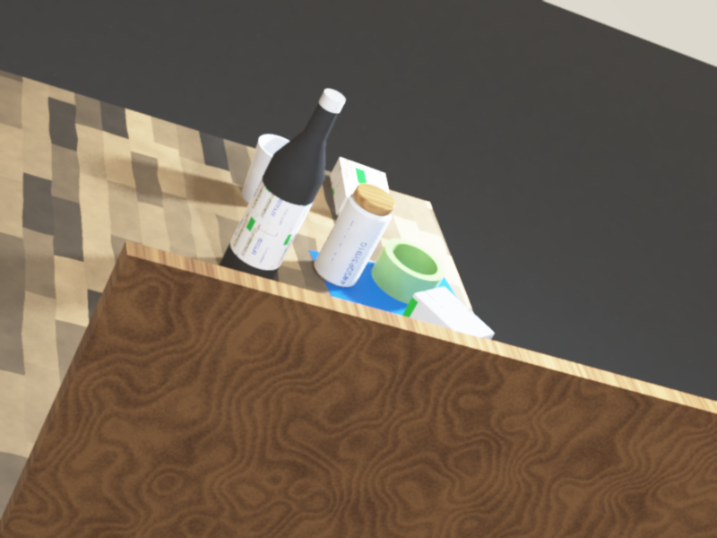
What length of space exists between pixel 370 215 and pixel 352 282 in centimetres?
11.9

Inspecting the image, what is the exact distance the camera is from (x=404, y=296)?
2230mm

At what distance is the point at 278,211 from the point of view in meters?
2.01

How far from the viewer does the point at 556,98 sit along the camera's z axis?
6.07 metres

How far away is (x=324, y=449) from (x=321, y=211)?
1.02 m

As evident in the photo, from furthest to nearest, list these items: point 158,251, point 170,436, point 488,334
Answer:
point 488,334 > point 170,436 > point 158,251

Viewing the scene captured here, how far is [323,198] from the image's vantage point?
2391 millimetres

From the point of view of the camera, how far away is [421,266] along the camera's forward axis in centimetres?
229.7

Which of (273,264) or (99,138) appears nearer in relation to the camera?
(273,264)

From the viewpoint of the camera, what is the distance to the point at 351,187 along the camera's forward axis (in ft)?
7.80

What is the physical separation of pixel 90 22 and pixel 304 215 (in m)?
2.90

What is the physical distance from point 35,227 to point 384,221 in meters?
0.48

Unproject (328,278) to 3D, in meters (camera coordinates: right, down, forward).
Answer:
(-0.043, 0.014, 2.176)

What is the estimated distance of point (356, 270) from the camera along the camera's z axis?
7.131 ft

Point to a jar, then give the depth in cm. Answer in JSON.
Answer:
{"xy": [355, 235], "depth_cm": 213.7}

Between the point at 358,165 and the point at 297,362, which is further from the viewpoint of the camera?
the point at 358,165

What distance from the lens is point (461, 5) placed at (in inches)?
254.72

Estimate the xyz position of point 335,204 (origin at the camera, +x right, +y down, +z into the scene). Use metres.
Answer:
(-0.036, -0.101, 2.384)
